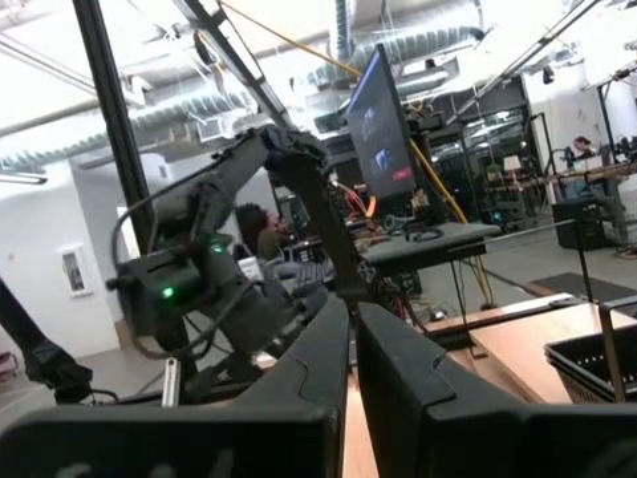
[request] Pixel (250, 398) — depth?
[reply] Close to 2.4 in.
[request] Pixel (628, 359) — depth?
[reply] Close to 15.9 in.
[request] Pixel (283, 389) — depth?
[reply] Close to 2.5 in.
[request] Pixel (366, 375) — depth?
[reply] Close to 3.4 in.
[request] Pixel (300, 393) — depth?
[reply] Close to 2.4 in.
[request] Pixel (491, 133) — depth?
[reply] Close to 186.4 in.
